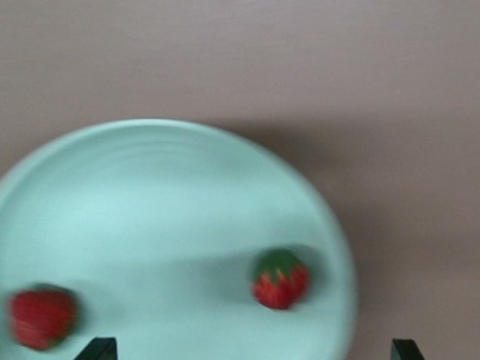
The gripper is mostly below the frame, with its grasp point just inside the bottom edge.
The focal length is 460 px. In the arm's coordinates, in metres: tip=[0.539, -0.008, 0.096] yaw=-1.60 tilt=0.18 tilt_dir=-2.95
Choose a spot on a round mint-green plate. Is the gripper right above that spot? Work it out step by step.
Round mint-green plate: pixel (144, 216)
Spot straight below the gripper: (259, 238)
Gap right in the image: about -0.062 m
Gap up in the image: about 0.015 m
Image right, in the arm's axes = (cos(yaw), sin(yaw)) = (cos(-1.60), sin(-1.60)) = (-0.029, -1.000)
Image up, in the arm's axes = (-sin(yaw), cos(yaw)) = (1.000, -0.029)
Move = gap right * image right + gap up * image up = -0.062 * (-0.029, -1.000) + 0.015 * (1.000, -0.029) = (0.017, 0.062) m
Target = tip + move = (0.539, -0.008) + (0.017, 0.062) = (0.556, 0.054) m
Length of the move = sqrt(0.017^2 + 0.062^2) = 0.064 m
Lined up (within 0.02 m)? 0.064 >= 0.02, so no
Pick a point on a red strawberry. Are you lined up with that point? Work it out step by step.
Red strawberry: pixel (282, 275)
Spot straight below the gripper: (259, 238)
Gap right in the image: about 0.012 m
Gap up in the image: about -0.013 m
Image right, in the arm's axes = (cos(yaw), sin(yaw)) = (cos(-1.60), sin(-1.60)) = (-0.029, -1.000)
Image up, in the arm's axes = (-sin(yaw), cos(yaw)) = (1.000, -0.029)
Move = gap right * image right + gap up * image up = 0.012 * (-0.029, -1.000) + (-0.013) * (1.000, -0.029) = (-0.013, -0.012) m
Target = tip + move = (0.539, -0.008) + (-0.013, -0.012) = (0.526, -0.020) m
Length of the move = sqrt((-0.013)^2 + (-0.012)^2) = 0.018 m
Lined up (within 0.02 m)? 0.018 < 0.02, so yes
